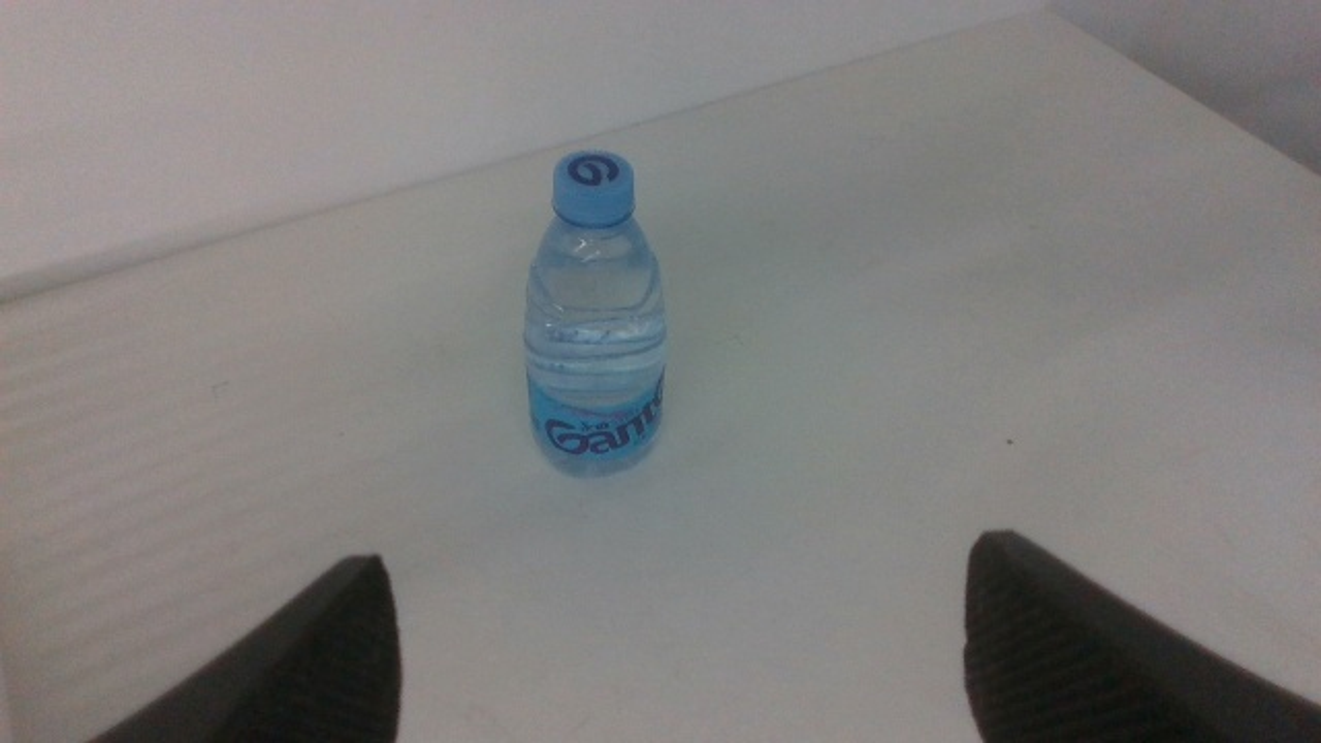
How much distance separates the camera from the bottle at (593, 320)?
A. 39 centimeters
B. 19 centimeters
A

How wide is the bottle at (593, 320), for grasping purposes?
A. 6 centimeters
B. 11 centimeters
A

